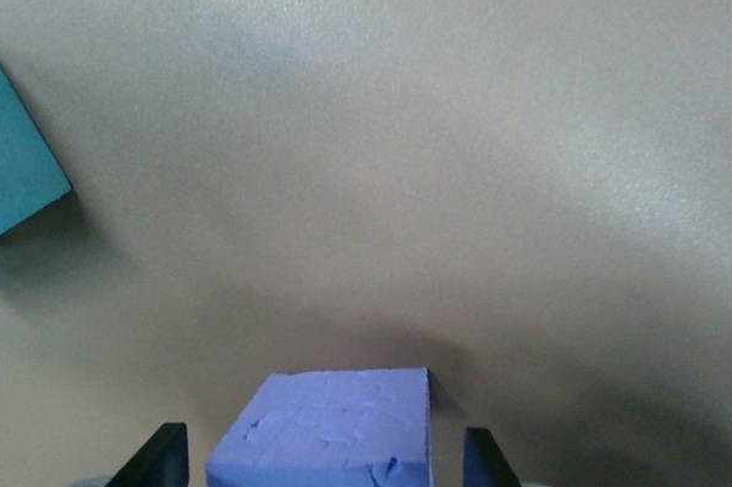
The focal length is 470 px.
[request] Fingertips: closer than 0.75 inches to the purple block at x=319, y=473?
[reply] No
